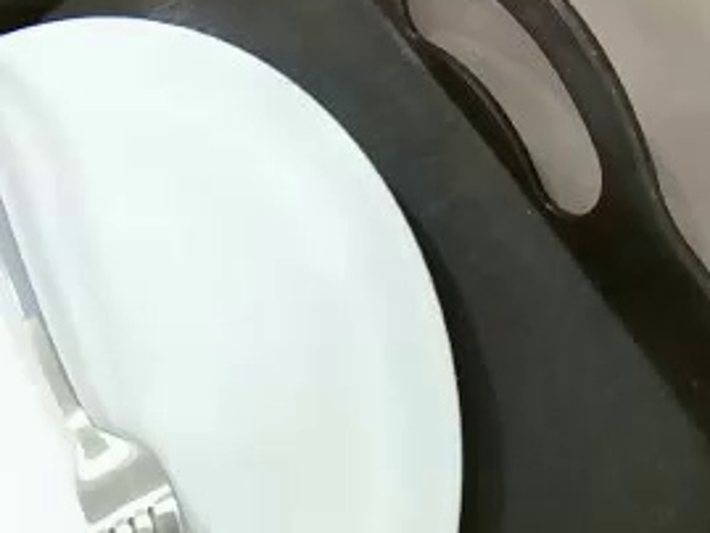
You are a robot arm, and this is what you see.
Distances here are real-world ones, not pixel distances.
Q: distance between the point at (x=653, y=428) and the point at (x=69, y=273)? It's about 16.1 cm.
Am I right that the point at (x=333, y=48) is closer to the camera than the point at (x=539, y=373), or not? no
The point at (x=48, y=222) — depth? Roughly 26.5 cm.
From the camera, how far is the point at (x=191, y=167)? I'd estimate 25.5 cm.
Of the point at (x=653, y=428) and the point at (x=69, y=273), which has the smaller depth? The closer one is the point at (x=653, y=428).
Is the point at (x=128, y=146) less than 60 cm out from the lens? yes
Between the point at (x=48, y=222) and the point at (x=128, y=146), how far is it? About 3.1 cm.
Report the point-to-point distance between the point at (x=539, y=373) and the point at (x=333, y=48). Just about 11.1 cm.
